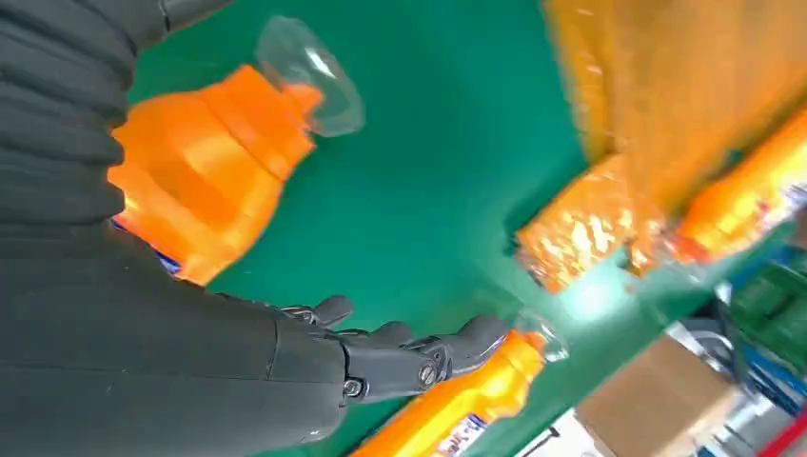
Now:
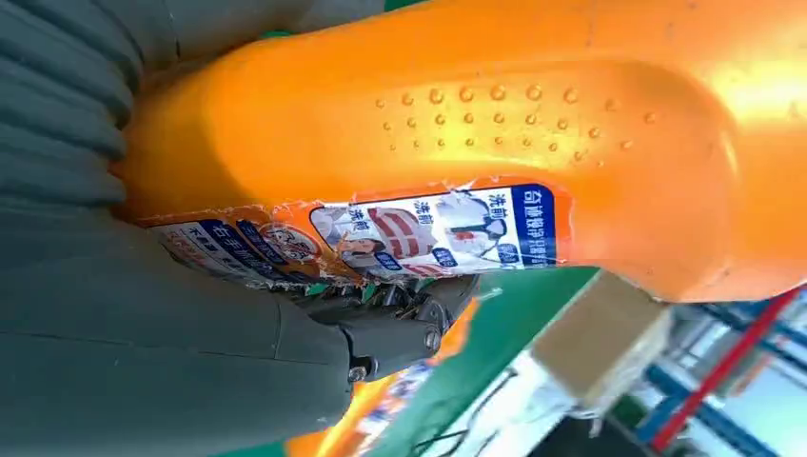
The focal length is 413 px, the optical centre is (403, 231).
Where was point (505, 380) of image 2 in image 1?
[545, 440]
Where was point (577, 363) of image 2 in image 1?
[626, 433]
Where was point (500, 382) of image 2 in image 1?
[539, 441]
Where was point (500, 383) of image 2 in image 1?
[539, 442]
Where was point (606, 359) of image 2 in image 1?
[660, 434]
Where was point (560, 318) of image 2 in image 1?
[610, 381]
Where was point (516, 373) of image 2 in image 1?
[557, 434]
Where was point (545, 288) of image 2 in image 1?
[602, 348]
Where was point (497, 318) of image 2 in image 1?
[548, 375]
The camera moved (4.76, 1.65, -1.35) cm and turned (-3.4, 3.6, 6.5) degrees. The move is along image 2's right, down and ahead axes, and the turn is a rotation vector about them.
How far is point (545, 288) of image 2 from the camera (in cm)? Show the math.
In image 1: (602, 348)
Lens distortion: small
Corrected for the turn = (602, 348) rotated by (3.4, -3.6, -6.5) degrees = (579, 298)
Disparity in x = 579 - 545 = 34 px
Pixels from centre = 579 - 403 = 176 px
Depth = (focal length * move right - pixels from centre * move ahead) / disparity = (413 * 4.76 - 176 * (-1.35)) / 34 = (1965.88 - (-237.6)) / 34 = 2203.48 / 34 = 64.8 cm
